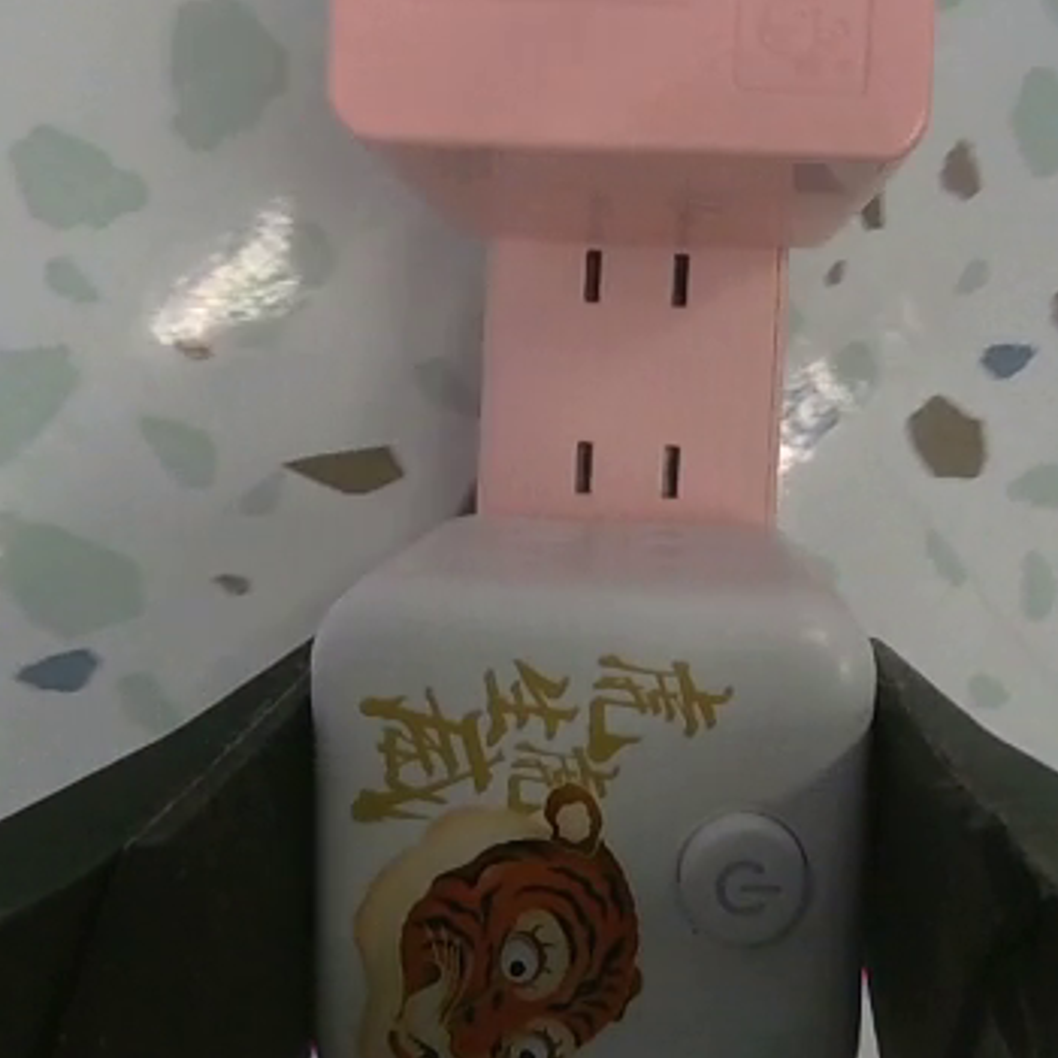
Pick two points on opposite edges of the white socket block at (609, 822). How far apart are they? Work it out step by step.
Physical size ≈ 5.3 cm
Opposite edges: (319, 814), (863, 830)
Size in the image = √((863 - 319)² + (830 - 814)²) = 544 px
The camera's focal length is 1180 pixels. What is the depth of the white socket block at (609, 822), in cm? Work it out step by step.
Depth = focal length · physical size / size in the image = 1180 · 5.3 / 544 = 11.5 cm
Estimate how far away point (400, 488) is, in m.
0.197
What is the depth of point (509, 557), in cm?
12.9
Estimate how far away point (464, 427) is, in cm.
20.0
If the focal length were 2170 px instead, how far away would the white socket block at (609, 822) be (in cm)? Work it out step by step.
Depth = focal length · physical size / size in the image = 2170 · 5.3 / 544 = 21.1 cm
